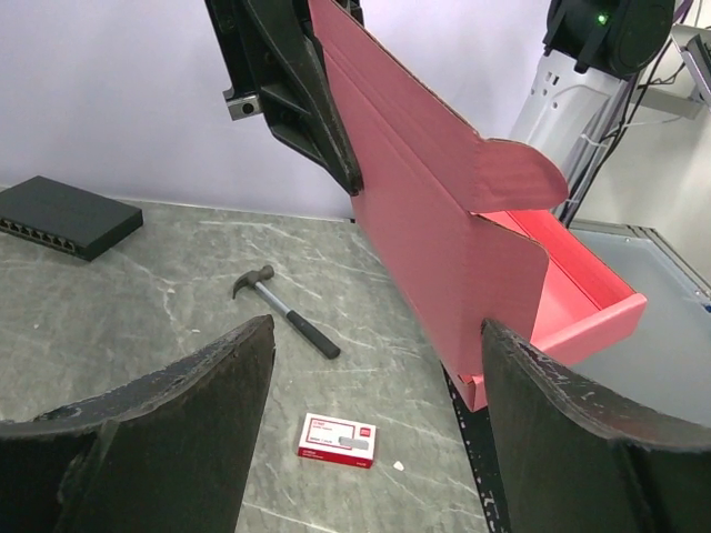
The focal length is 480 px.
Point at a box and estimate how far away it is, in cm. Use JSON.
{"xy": [337, 441], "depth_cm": 44.3}
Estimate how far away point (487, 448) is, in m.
0.49
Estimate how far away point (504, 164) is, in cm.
11.8
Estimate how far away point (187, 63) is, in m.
0.65
